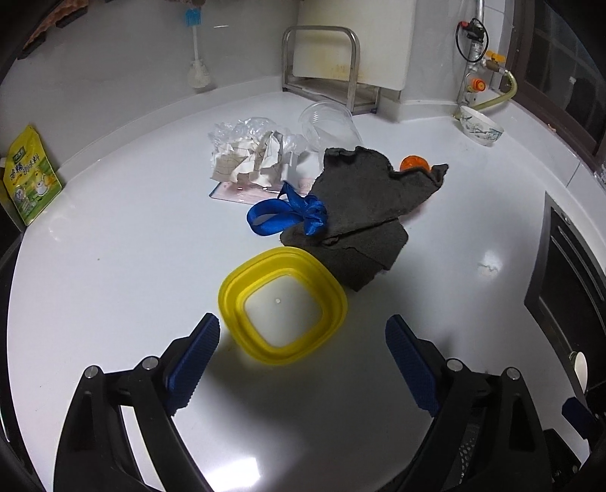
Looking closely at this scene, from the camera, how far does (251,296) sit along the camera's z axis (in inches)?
6.18

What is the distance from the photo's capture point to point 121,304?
0.144 m

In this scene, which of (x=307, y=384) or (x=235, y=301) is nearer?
(x=307, y=384)

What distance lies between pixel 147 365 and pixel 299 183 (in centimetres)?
20.6

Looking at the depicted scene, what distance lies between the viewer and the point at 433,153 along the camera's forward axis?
0.972 ft

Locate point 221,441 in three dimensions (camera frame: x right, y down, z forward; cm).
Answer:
(-4.9, 11.2, 9.8)

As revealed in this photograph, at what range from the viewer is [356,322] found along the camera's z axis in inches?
5.83

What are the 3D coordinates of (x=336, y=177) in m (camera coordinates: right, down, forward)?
(0.027, -0.063, 0.184)

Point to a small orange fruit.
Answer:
(415, 164)

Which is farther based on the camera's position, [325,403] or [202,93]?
[202,93]

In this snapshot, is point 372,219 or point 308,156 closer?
point 372,219

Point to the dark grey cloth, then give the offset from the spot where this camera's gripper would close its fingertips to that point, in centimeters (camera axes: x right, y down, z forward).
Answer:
[364,212], offset (4.3, -6.4, 3.0)

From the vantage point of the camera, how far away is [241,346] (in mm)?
128

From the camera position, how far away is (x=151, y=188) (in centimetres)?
22.8

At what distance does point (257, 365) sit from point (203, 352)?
0.167 feet

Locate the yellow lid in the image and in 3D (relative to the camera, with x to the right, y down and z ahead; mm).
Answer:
(282, 326), at (-14, 47, 146)

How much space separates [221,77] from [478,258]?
53.0 cm

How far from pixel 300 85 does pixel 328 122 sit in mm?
283

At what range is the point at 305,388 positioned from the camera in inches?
4.82

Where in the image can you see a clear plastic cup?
(328, 123)

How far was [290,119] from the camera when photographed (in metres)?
0.335

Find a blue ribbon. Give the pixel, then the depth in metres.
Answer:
(288, 218), 0.182 metres
